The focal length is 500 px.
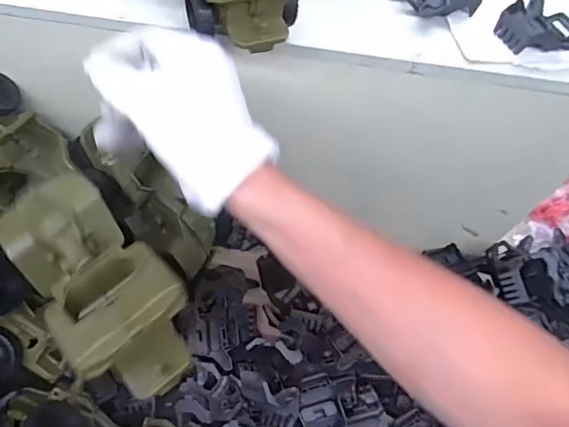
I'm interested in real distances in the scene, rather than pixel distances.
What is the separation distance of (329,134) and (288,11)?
8.57 inches

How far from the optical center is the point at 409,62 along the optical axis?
0.414 metres

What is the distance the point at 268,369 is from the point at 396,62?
309mm

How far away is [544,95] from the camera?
1.498 ft

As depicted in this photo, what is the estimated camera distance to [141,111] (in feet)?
0.889

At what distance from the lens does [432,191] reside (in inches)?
23.58

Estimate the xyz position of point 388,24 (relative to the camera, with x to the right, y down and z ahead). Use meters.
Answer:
(0.085, -0.159, 0.437)

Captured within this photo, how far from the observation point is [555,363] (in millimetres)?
292

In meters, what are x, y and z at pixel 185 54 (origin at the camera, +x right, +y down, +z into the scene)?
(-0.057, -0.092, 0.281)

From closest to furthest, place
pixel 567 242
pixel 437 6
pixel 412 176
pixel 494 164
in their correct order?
1. pixel 437 6
2. pixel 494 164
3. pixel 412 176
4. pixel 567 242

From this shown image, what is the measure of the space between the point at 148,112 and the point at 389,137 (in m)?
0.350

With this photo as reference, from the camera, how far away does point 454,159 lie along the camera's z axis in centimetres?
55.8

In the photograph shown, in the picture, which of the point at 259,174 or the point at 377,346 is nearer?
the point at 259,174

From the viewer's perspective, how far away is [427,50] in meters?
0.418

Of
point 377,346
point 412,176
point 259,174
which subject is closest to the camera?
point 259,174

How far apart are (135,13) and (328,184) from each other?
31.1cm

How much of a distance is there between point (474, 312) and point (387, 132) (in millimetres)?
304

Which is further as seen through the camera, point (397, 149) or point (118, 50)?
point (397, 149)

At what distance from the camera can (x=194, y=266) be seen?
20.59 inches

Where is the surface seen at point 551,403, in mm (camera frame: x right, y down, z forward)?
(125, 91, 281)

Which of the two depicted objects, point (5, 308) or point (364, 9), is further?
point (364, 9)

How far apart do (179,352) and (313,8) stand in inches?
11.89

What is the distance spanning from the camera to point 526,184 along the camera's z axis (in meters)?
0.545
